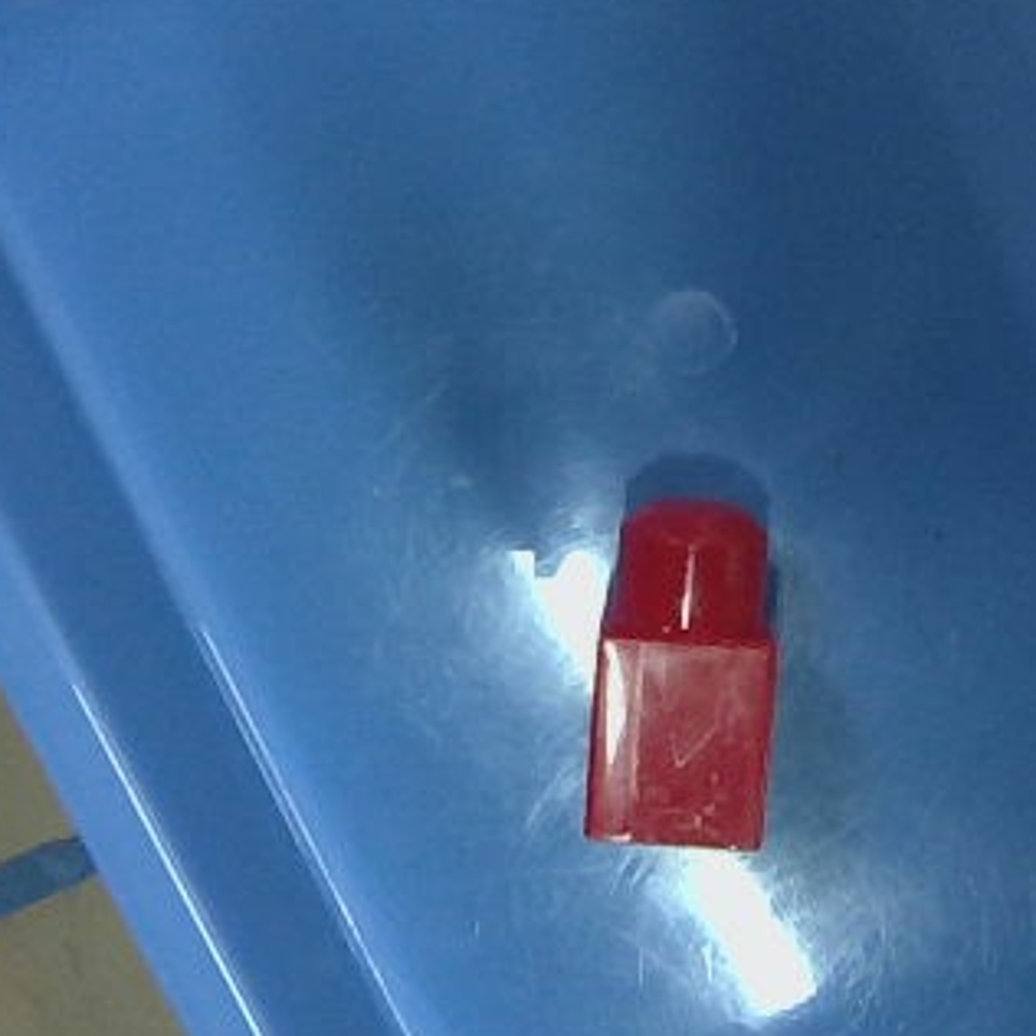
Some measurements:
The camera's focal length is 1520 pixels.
To grasp the red block, the gripper must open about 3 cm.
End to end, the red block spans about 6 cm.
The depth of the red block is 26 cm.
